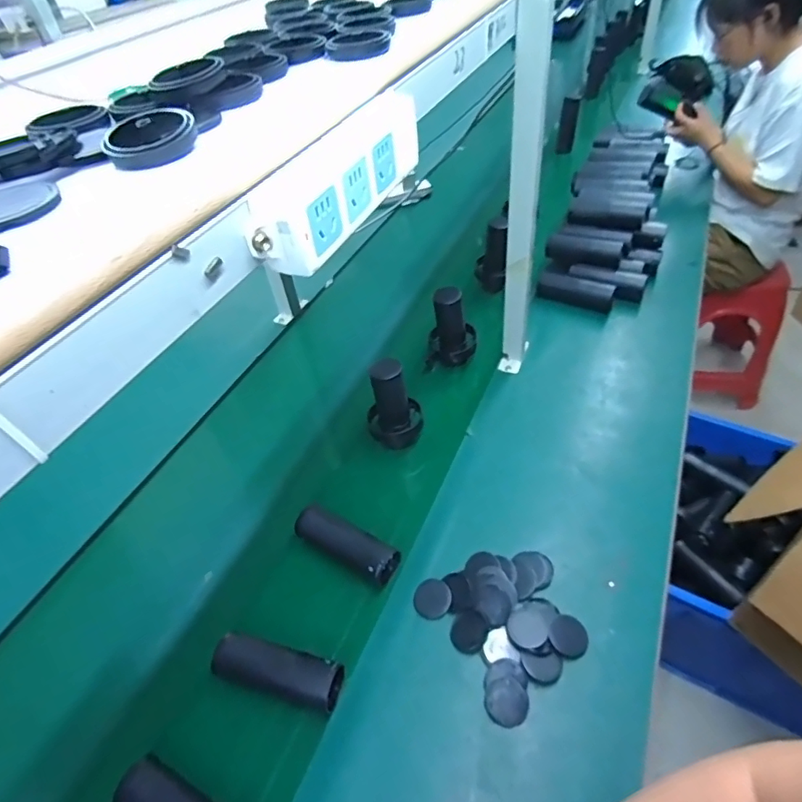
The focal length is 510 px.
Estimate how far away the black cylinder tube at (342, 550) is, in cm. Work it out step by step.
Endpoints: (300, 514), (394, 572)
Physical size ≈ 16.2 cm
Apparent size = sqrt((394 - 300)^2 + (572 - 514)^2) = 110 px
Depth = focal length * physical size / apparent size = 510 * 16.2 / 110 = 75.1 cm
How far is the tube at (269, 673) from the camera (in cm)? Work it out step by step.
Endpoints: (214, 650), (339, 693)
Physical size ≈ 16.5 cm
Apparent size = sqrt((339 - 214)^2 + (693 - 650)^2) = 132 px
Depth = focal length * physical size / apparent size = 510 * 16.5 / 132 = 63.8 cm
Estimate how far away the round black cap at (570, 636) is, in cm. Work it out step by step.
Endpoints: (568, 614), (568, 659)
Physical size ≈ 5.7 cm
Apparent size = 659 - 614 = 45 px
Depth = focal length * physical size / apparent size = 510 * 5.7 / 45 = 64.6 cm
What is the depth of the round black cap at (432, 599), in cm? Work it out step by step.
Endpoints: (432, 578), (432, 620)
Physical size ≈ 5.7 cm
Apparent size = 620 - 578 = 42 px
Depth = focal length * physical size / apparent size = 510 * 5.7 / 42 = 69.2 cm
